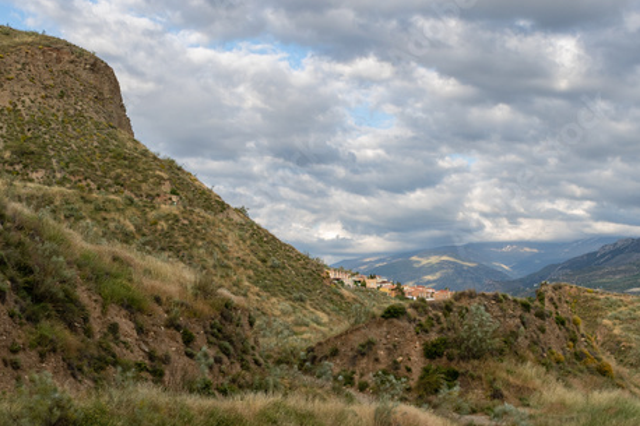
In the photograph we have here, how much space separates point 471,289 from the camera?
24.4 metres

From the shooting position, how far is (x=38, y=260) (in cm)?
1395

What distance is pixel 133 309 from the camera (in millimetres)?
15306

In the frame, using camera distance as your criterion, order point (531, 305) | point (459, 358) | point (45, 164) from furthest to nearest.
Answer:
point (45, 164) → point (531, 305) → point (459, 358)

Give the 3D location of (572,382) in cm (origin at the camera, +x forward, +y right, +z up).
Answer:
(2099, 888, -595)

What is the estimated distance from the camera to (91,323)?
13873mm

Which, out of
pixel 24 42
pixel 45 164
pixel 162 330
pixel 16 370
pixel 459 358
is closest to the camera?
pixel 16 370

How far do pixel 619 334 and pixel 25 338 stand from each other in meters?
40.4

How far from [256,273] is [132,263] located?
24.2m

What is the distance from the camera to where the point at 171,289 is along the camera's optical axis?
1727cm

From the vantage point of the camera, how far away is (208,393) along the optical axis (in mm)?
14140

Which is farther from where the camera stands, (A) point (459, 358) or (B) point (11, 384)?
(A) point (459, 358)

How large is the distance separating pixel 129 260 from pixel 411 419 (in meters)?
9.30

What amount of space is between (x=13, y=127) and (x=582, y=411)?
134 feet

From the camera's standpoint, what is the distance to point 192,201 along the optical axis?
4587cm

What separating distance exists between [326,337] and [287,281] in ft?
72.3

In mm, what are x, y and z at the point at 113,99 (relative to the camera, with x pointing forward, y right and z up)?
(56658, -17929, 9927)

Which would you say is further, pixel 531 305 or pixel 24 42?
pixel 24 42

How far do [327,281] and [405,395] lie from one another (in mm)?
30889

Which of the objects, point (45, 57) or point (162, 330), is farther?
point (45, 57)

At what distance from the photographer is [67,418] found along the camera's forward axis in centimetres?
861

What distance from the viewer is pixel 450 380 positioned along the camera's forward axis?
18869 mm

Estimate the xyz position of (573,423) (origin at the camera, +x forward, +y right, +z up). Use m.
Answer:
(15.08, 6.42, -5.33)
